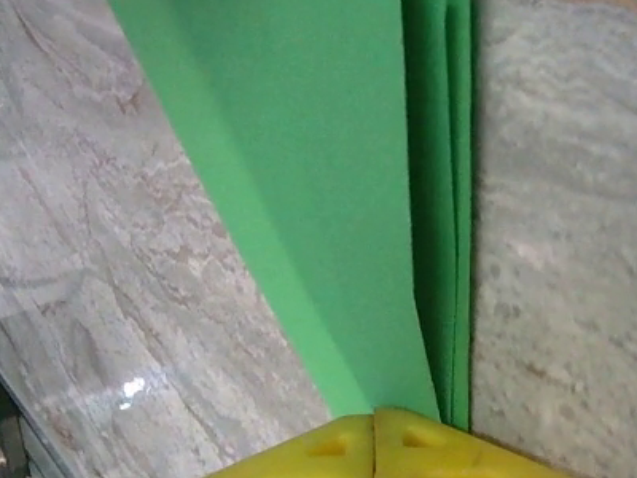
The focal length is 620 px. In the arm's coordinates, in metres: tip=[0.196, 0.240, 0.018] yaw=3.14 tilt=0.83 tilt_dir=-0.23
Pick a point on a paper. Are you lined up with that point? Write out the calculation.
Paper: at (303, 112)
Where the gripper would land, going straight down: (400, 428)
Offset right in the image ≈ -0.013 m
Offset up in the image ≈ 0.049 m
Image right, in the arm's axes = (cos(yaw), sin(yaw)) = (cos(3.14), sin(3.14)) = (-1.000, 0.002)
Image up, in the arm's axes = (-sin(yaw), cos(yaw)) = (-0.002, -1.000)
Move = offset right · image right + offset up · image up = -0.013 · (-1.000, 0.002) + 0.049 · (-0.002, -1.000) = (0.013, -0.049) m
New position = tip + move = (0.196, 0.240) + (0.013, -0.049) = (0.209, 0.191) m
Length of the move = √(0.013² + (-0.049)²) = 0.051 m
Lined up (within 0.02 m)? 0.051 ≥ 0.02, so no
